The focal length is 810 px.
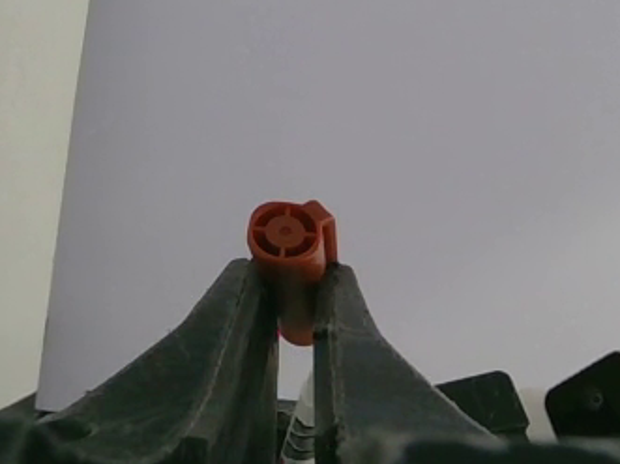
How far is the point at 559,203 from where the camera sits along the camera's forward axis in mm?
764

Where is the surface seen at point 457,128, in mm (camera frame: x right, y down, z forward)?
(141, -100, 768)

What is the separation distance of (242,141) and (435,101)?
0.618ft

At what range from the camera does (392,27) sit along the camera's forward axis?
30.42 inches

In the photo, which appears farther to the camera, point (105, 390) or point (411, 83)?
point (411, 83)

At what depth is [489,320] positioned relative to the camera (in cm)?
76.4

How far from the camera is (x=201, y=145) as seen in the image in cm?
77.5

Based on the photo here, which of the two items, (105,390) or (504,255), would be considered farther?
(504,255)

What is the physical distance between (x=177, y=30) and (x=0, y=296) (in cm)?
31.8

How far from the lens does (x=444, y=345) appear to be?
2.508 ft

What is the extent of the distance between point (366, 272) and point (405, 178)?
9.6 centimetres

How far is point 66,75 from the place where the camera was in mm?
668

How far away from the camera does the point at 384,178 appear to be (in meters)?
0.769

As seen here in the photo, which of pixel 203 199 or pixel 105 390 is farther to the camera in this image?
pixel 203 199

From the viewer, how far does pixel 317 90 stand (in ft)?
2.536

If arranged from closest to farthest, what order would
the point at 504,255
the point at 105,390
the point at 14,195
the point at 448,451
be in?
1. the point at 448,451
2. the point at 105,390
3. the point at 14,195
4. the point at 504,255

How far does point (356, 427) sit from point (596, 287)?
28.96 inches

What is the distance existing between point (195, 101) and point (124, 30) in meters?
0.099

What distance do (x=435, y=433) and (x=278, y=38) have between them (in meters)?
0.730

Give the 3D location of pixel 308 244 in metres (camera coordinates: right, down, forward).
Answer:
(0.000, 0.002, 0.128)

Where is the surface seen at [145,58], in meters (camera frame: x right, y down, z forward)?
(-0.159, -0.168, 0.778)

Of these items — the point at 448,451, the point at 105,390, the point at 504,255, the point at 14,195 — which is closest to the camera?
the point at 448,451

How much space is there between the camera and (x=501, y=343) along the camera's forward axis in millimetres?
763
